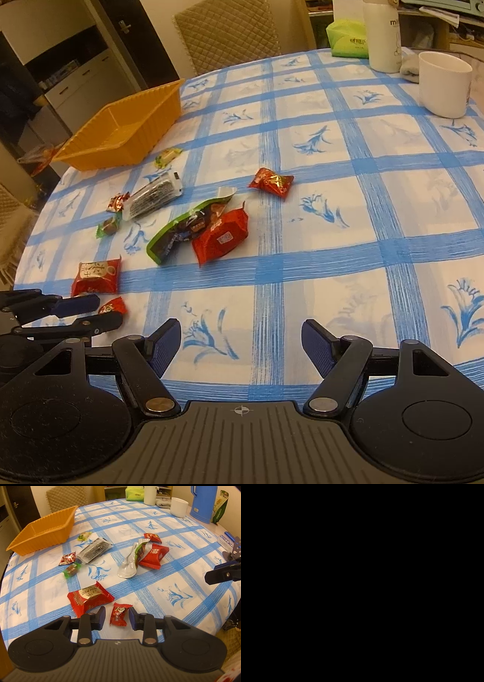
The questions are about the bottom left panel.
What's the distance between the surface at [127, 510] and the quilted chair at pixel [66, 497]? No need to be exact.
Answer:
Approx. 0.89 m
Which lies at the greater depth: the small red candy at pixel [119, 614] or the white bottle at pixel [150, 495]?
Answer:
The white bottle
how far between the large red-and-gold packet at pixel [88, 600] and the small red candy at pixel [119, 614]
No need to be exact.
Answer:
Approx. 0.05 m
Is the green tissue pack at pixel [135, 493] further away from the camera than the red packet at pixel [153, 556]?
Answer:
Yes
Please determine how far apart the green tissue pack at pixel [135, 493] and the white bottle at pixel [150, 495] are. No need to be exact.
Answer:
Approx. 0.11 m
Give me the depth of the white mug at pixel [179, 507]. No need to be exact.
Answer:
Approx. 0.36 m
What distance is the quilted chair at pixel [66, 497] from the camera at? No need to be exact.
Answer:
Approx. 0.84 m
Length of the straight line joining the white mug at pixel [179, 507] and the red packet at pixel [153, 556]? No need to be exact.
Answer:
Approx. 0.37 m
